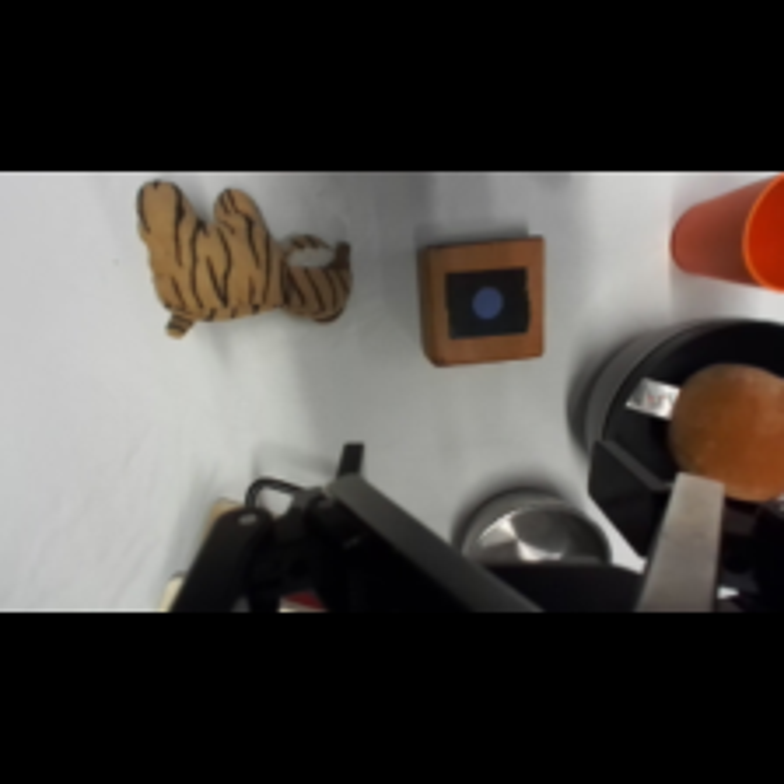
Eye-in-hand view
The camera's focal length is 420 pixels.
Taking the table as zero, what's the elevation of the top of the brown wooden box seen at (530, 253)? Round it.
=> 4 cm
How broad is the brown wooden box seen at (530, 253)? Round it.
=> 9 cm
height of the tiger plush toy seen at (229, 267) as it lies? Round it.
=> 7 cm
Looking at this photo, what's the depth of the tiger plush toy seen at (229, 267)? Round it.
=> 27 cm
